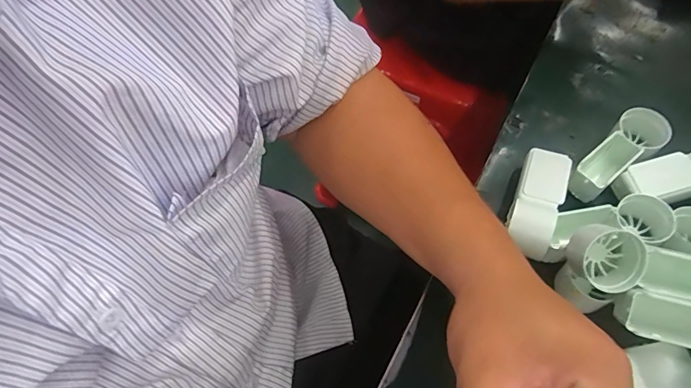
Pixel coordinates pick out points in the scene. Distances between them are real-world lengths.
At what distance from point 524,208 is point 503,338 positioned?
0.16m

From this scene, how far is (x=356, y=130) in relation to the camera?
0.32 meters

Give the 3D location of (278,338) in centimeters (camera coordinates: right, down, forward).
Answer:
(-5.4, 12.0, 36.9)

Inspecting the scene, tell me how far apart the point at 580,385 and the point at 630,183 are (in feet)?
0.74

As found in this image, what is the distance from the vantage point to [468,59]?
2.052 feet

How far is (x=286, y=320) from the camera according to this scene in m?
0.38

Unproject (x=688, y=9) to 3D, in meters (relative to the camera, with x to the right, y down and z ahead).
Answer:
(0.353, -0.190, 0.448)

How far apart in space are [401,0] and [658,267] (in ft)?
1.80

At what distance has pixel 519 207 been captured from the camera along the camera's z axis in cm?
31.8

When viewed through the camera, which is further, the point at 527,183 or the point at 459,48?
the point at 459,48

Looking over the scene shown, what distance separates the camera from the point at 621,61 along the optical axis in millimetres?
433

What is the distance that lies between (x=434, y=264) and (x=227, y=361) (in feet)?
0.50

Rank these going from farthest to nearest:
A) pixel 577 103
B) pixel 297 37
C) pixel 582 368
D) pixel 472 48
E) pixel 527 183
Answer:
pixel 472 48 → pixel 577 103 → pixel 527 183 → pixel 297 37 → pixel 582 368

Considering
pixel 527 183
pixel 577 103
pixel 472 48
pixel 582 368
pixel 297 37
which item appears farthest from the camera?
pixel 472 48

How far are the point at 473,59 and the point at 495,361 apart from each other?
0.52 metres

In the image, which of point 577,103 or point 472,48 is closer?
point 577,103

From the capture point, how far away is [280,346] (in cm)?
36.8

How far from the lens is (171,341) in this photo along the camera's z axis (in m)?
0.29

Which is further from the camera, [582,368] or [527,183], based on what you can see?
[527,183]

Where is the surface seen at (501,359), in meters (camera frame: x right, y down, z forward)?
(0.067, 0.071, 0.182)

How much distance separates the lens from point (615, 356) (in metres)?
0.18

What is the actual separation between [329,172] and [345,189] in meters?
0.02

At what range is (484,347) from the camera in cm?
18.5
